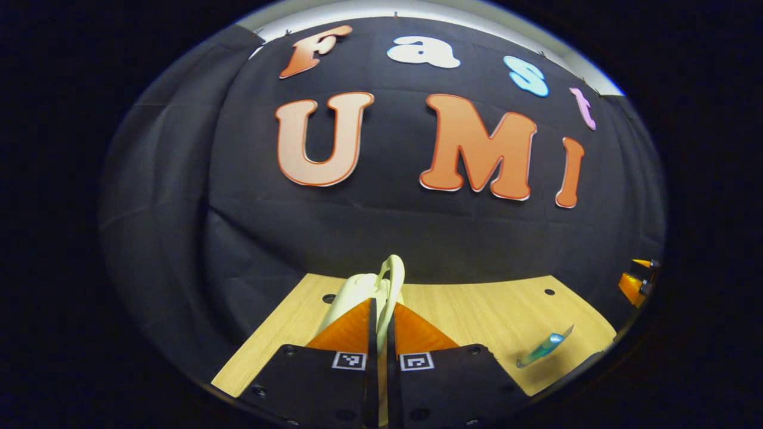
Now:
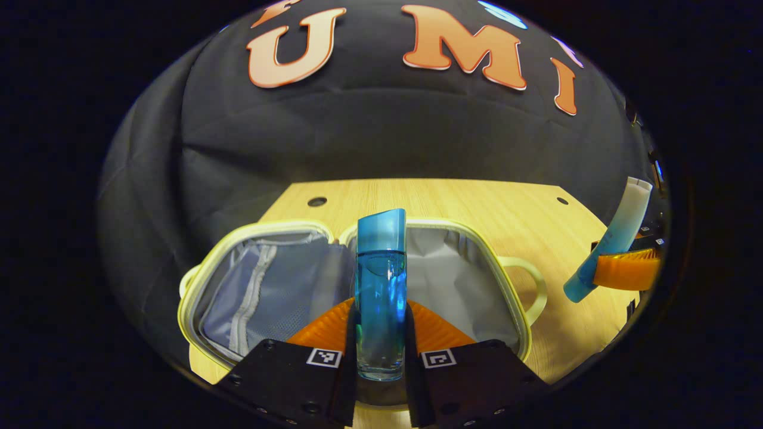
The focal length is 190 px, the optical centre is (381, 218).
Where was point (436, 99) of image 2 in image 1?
[443, 220]
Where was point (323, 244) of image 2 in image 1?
hidden
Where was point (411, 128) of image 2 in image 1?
[418, 245]
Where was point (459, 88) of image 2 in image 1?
[466, 209]
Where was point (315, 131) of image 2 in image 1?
[336, 238]
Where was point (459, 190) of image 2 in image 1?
[453, 295]
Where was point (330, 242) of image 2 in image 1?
hidden
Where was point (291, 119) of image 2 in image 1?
[316, 222]
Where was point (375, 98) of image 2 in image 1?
[391, 218]
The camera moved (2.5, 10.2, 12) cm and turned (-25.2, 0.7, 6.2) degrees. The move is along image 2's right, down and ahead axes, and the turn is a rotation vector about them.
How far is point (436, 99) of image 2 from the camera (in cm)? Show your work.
Same point in image 1: (443, 220)
Lens distortion: too large to triangulate
Estimated depth ≈ 39.3 cm
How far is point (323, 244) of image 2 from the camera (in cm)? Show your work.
Same point in image 1: hidden, so can't triangulate
Estimated depth ≈ 30.2 cm
